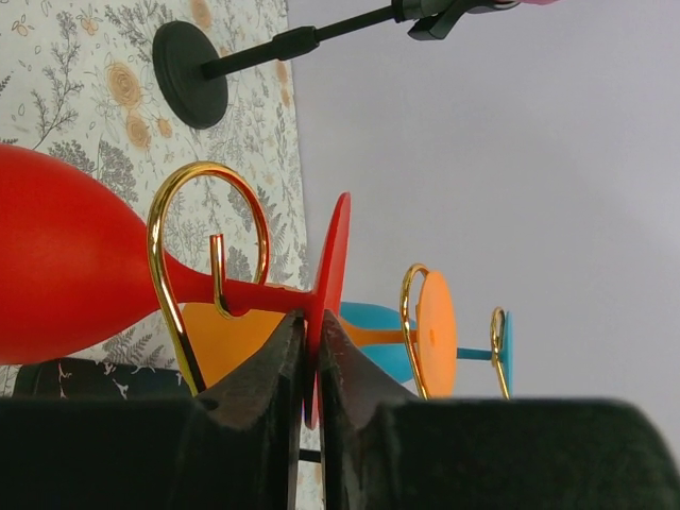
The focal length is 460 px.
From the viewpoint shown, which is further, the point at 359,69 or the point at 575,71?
the point at 359,69

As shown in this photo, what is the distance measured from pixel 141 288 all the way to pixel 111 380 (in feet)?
0.749

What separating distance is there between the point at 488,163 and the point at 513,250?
12.4 centimetres

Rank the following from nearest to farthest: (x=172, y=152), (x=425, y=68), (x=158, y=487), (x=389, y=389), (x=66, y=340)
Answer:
(x=158, y=487), (x=389, y=389), (x=66, y=340), (x=172, y=152), (x=425, y=68)

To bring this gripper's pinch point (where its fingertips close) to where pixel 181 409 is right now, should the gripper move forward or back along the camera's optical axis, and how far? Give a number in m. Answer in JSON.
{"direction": "back", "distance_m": 0.116}

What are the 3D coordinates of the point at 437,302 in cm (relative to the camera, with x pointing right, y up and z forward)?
(5.6, -2.8, 27.2)

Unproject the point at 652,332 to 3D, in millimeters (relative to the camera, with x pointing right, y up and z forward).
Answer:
(378, -94, 576)

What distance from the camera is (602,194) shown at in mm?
594

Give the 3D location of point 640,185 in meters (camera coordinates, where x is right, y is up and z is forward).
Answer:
(0.364, 0.085, 0.580)

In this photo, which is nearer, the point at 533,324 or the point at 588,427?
the point at 588,427

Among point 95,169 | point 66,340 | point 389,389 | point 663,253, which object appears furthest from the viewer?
point 663,253

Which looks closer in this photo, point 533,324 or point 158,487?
point 158,487

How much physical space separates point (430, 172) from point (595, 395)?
36.2 centimetres

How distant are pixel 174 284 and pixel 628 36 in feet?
2.163

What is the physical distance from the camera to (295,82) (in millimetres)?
748

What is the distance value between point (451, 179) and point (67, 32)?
489 millimetres

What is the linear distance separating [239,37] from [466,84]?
31.7 cm

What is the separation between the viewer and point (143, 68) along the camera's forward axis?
42.3 centimetres

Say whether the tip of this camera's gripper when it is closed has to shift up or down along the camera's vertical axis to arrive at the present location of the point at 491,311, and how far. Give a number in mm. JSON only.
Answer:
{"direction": "down", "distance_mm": 58}

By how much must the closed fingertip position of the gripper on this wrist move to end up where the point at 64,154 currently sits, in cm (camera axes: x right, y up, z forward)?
(-19.7, 9.5, 18.3)

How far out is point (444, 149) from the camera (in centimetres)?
66.3

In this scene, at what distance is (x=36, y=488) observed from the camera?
0.094 feet

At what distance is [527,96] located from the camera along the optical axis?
2.051ft

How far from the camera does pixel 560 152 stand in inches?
24.07

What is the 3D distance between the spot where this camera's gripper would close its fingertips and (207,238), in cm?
36.6

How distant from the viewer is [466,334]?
0.652 m

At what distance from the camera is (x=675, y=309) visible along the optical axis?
56.8 cm
